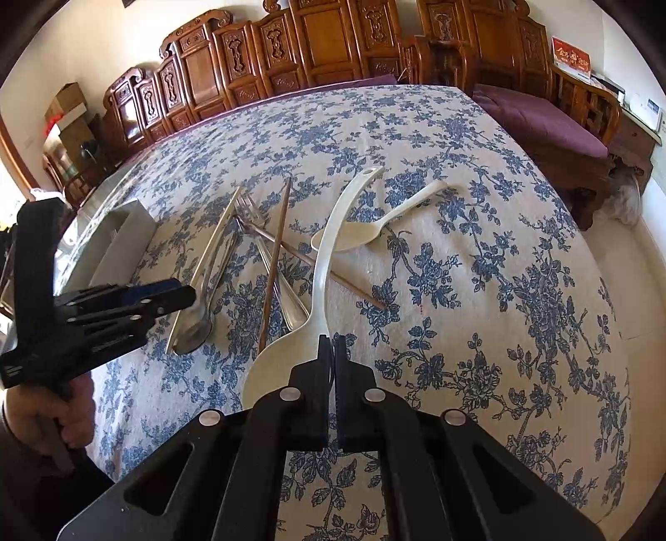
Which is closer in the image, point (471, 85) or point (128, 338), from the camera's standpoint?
point (128, 338)

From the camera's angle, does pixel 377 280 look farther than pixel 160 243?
No

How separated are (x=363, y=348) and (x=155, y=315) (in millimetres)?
151

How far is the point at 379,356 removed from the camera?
159mm

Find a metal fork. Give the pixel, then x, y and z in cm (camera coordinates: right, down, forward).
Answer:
(250, 212), at (-9.2, -7.8, 27.4)

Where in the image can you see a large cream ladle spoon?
(328, 242)

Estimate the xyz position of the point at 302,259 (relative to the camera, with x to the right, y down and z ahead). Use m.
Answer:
(-0.025, -0.019, 0.218)

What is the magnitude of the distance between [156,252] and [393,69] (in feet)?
3.974

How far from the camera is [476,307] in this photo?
6.38 inches

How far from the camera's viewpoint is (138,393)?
0.172 meters

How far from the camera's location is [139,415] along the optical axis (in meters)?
0.159

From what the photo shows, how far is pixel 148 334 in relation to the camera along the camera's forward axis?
8.15 inches

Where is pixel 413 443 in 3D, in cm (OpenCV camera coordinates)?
(2.2, 4.3, 5.5)

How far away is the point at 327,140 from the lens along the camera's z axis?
33.9 cm

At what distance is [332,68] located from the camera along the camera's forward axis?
896 mm

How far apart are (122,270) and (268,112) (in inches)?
18.41

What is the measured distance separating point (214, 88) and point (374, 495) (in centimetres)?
161.1

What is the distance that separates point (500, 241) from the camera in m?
0.188

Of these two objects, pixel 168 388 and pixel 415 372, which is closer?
pixel 415 372
